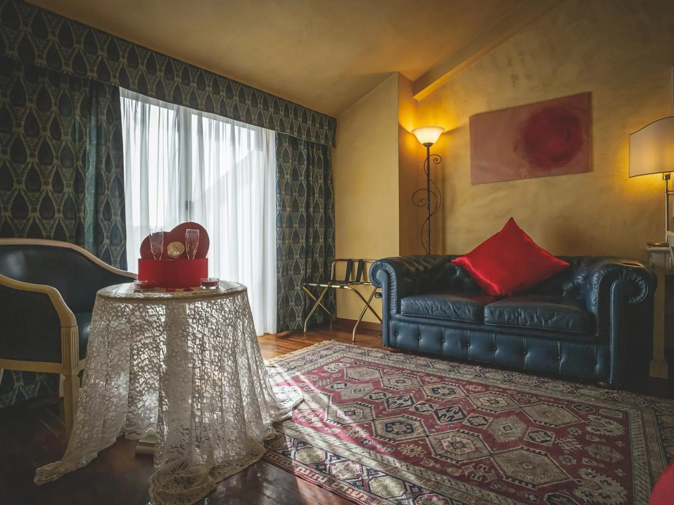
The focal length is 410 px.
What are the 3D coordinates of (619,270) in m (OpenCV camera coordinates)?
(1.72, 0.11, 2.53)

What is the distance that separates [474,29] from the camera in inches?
151

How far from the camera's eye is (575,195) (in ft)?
12.1

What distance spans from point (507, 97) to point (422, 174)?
110cm

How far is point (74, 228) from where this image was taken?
8.48 feet

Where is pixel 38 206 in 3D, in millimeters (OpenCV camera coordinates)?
(-1810, -279, 2431)

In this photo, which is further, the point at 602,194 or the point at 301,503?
the point at 602,194

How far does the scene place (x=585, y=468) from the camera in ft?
5.46

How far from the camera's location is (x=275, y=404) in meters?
2.12

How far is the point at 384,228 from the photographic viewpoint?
4317 mm

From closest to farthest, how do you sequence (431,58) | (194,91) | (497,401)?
1. (497,401)
2. (194,91)
3. (431,58)

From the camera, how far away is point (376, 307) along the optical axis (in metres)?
4.44

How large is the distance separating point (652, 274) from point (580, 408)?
0.93 m

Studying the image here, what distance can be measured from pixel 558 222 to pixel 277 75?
2.90 meters

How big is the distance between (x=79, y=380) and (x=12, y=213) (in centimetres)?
107

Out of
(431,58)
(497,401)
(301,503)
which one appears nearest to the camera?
(301,503)

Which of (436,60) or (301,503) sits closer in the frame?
(301,503)

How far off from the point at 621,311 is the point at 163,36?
352 cm

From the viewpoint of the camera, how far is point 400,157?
4199 millimetres

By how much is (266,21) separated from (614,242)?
3360 mm

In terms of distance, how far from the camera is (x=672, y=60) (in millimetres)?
3273

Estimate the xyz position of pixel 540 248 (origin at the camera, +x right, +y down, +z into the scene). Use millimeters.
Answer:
(1716, -37, 3483)

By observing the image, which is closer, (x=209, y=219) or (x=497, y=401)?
(x=497, y=401)
